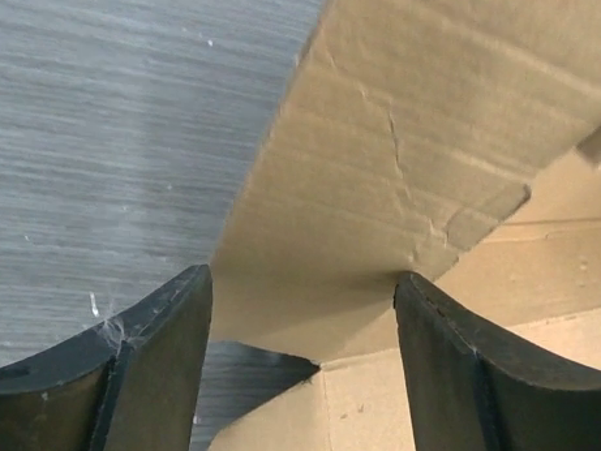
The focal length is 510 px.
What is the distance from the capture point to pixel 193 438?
0.225m

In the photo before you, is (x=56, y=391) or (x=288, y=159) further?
(x=288, y=159)

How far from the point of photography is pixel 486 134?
0.111 meters

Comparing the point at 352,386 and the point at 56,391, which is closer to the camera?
the point at 56,391

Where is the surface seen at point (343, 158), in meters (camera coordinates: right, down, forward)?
(0.010, -0.015, 0.115)

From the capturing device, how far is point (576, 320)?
27.7cm

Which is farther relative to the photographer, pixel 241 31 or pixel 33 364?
pixel 241 31

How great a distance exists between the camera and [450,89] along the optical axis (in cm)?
10.1

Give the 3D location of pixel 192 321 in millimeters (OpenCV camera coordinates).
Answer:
(-26, 23, 125)

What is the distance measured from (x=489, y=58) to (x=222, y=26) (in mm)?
207

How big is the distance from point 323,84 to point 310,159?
2.0cm

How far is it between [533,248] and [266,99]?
0.566 feet

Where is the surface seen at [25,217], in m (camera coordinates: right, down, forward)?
(-0.119, -0.004, 0.221)

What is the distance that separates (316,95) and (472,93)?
32 mm

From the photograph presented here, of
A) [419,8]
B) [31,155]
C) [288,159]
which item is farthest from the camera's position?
[31,155]

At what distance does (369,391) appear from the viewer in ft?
0.685

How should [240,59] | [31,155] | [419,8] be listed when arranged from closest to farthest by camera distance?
1. [419,8]
2. [31,155]
3. [240,59]

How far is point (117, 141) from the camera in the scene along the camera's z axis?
0.241 metres

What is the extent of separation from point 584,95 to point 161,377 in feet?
0.335

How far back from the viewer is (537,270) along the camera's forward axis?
282 mm

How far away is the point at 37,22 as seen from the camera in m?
0.240

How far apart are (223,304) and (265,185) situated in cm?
5.6

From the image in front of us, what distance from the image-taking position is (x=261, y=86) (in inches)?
10.73
